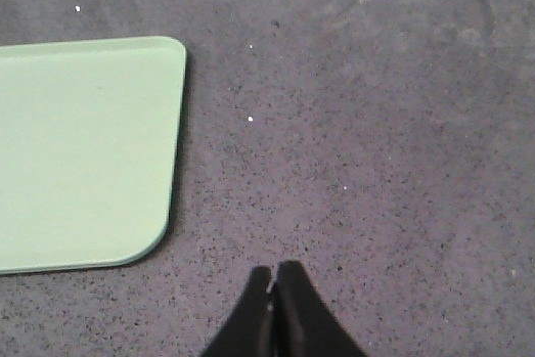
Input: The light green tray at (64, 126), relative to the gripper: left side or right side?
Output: left
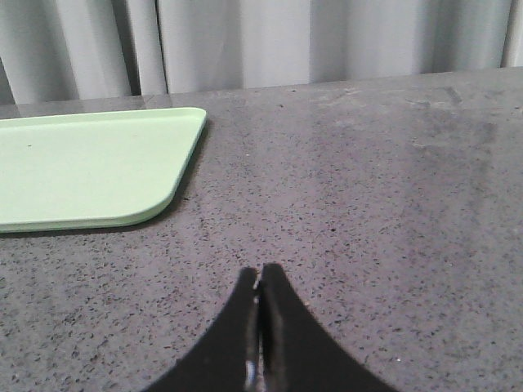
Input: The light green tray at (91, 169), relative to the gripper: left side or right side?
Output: left
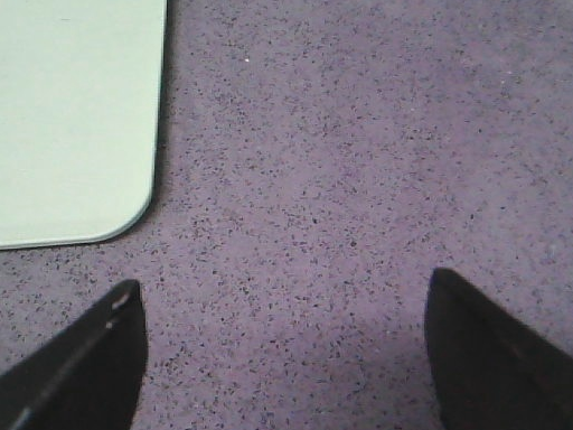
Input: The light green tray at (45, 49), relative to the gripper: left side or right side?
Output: left
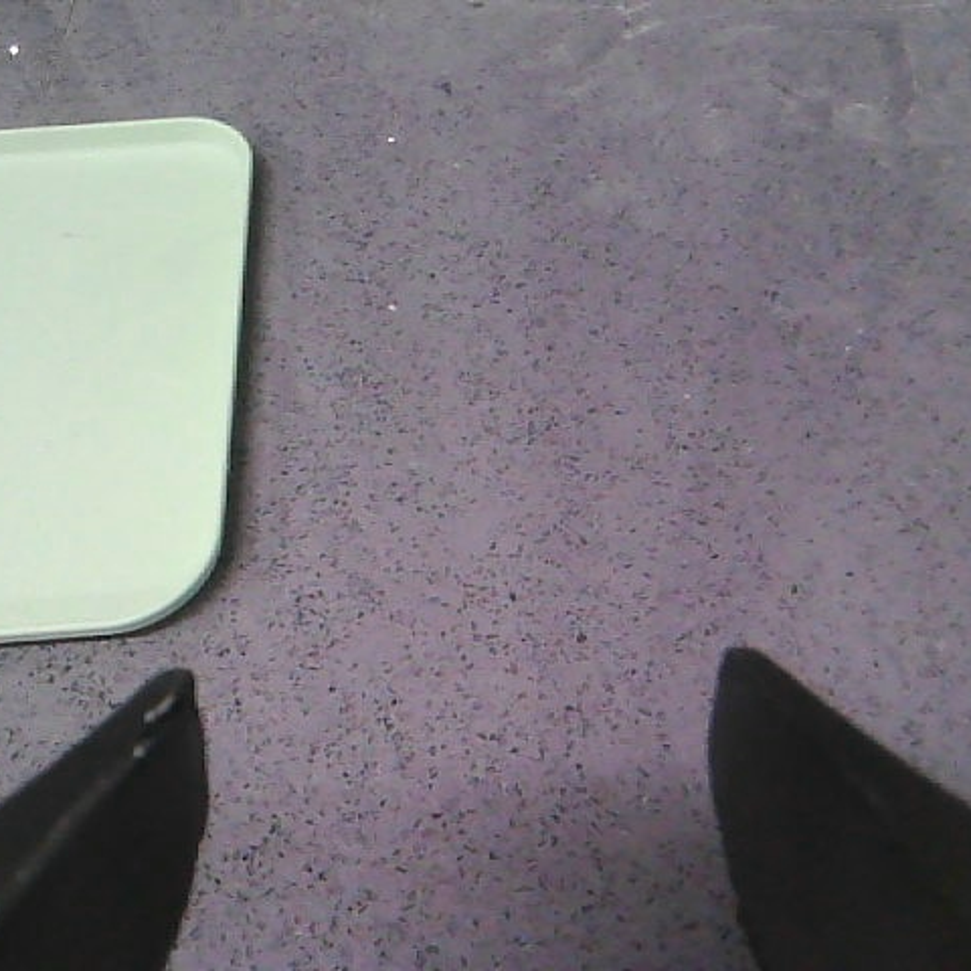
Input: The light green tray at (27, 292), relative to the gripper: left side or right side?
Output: left
